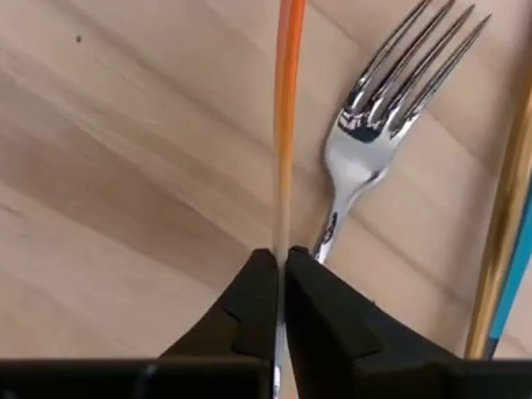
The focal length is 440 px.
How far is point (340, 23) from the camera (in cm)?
12.4
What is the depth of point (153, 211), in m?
0.129
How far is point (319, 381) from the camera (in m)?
0.076
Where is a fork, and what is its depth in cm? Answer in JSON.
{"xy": [377, 116], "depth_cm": 13.2}
